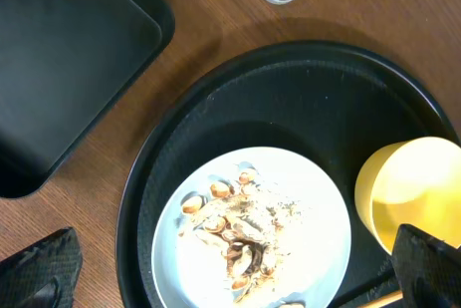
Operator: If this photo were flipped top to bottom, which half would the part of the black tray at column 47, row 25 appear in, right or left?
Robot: left
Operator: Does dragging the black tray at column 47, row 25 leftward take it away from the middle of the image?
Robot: yes
